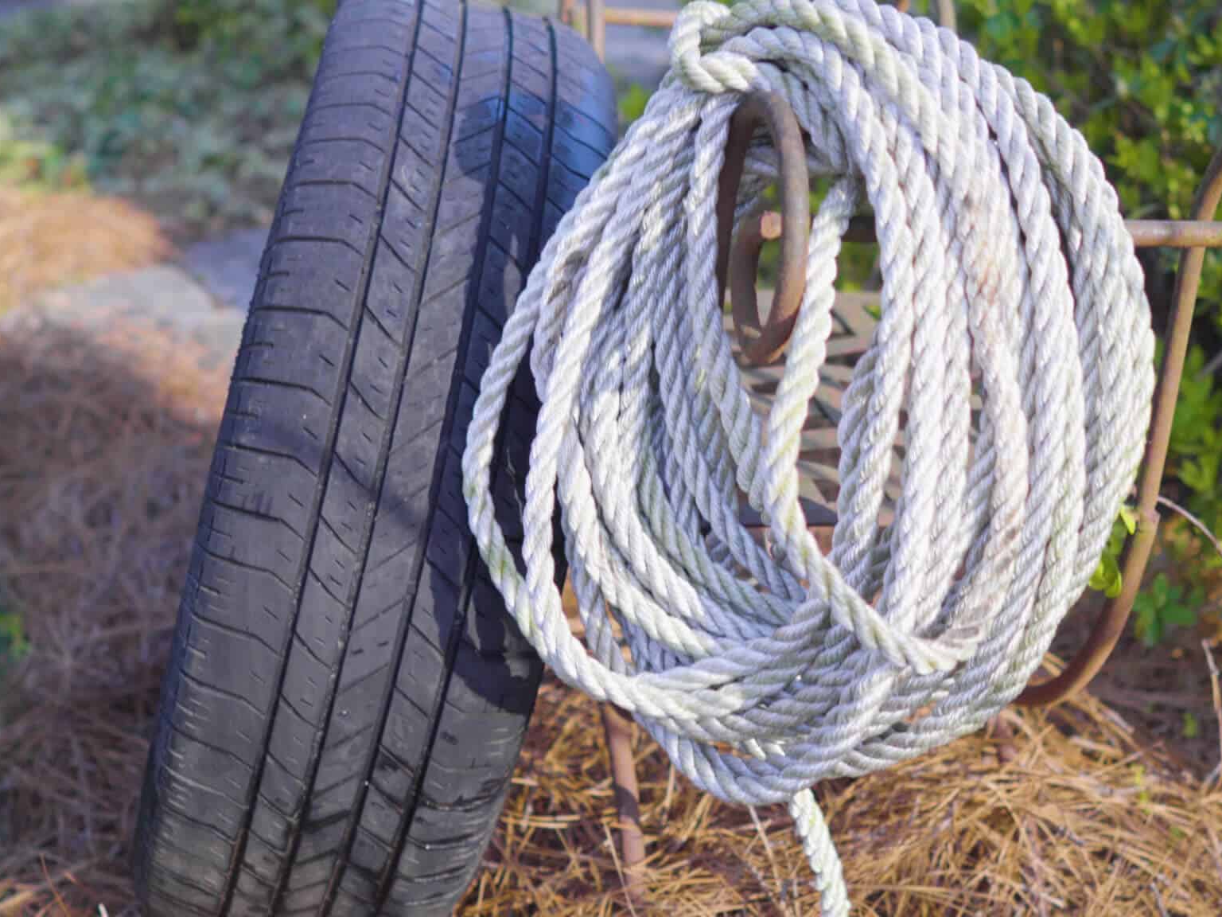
- What would you say the width of the rusty metal ring at pixel 753,232 is? Roughly is fine.
- 5cm
- What's the span of the rusty metal ring at pixel 753,232 along its longest direction? Roughly is fine.
- 15cm
- What's the camera's distance to the rusty metal ring at pixel 753,232? Roughly is fine.
- 86cm
